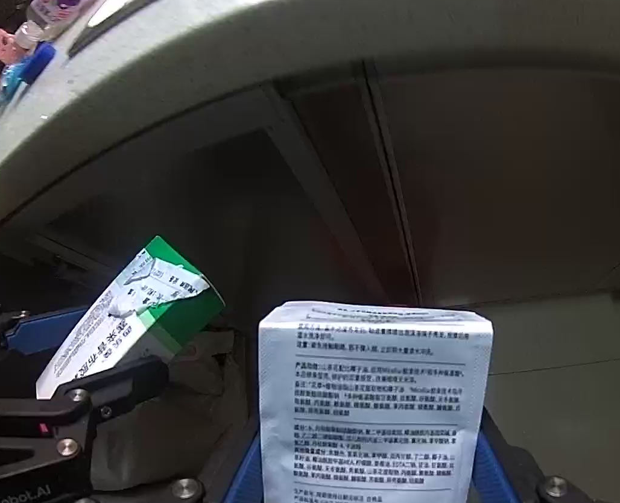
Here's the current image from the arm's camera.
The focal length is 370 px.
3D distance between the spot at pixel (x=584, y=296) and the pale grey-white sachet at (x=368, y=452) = 84cm
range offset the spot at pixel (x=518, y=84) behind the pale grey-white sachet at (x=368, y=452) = 7cm
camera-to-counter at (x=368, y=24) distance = 12cm
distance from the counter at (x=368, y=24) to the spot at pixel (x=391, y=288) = 45cm
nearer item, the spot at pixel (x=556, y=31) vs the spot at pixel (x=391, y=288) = The spot at pixel (x=556, y=31)
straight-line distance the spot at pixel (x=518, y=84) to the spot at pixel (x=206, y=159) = 19cm
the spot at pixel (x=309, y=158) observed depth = 24cm
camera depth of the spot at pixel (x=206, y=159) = 23cm
